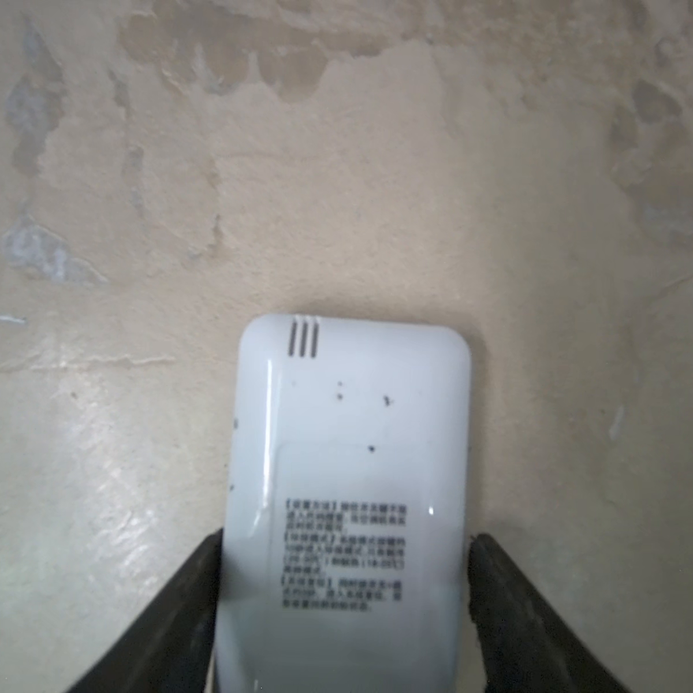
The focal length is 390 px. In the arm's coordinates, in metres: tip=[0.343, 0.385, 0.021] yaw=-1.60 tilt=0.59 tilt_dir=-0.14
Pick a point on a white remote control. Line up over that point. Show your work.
White remote control: at (347, 449)
Spot straight below the gripper: (345, 565)
Gap right in the image ≈ 0.000 m
Gap up in the image ≈ 0.027 m
Image right, in the arm's axes = (cos(yaw), sin(yaw)) = (cos(-1.60), sin(-1.60)) = (-0.029, -1.000)
Image up, in the arm's axes = (-sin(yaw), cos(yaw)) = (1.000, -0.029)
Move = gap right * image right + gap up * image up = 0.000 * (-0.029, -1.000) + 0.027 * (1.000, -0.029) = (0.027, -0.001) m
Goal = tip + move = (0.343, 0.385) + (0.027, -0.001) = (0.370, 0.384) m
Length of the move = sqrt(0.027^2 + (-0.001)^2) = 0.027 m
Already lined up (within 0.02 m)? 0.027 >= 0.02, so no
